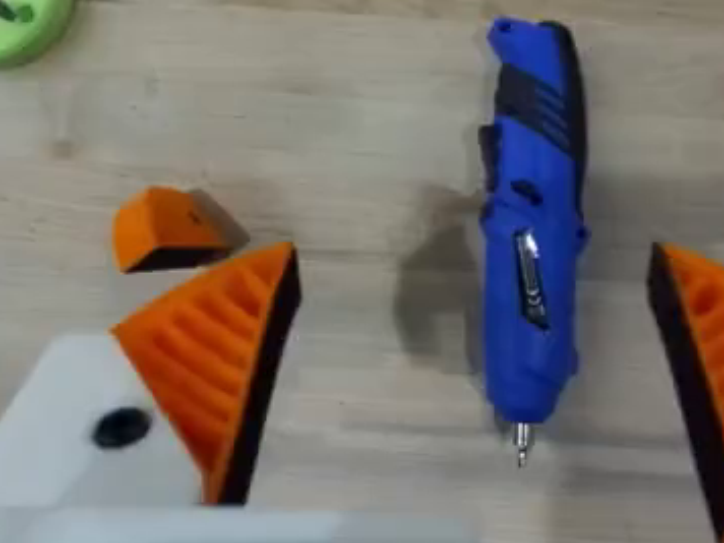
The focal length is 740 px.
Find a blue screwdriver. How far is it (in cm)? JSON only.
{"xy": [535, 135], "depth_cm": 37.2}
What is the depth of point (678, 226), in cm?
40.8
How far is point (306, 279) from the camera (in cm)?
40.9
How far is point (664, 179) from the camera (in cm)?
40.8
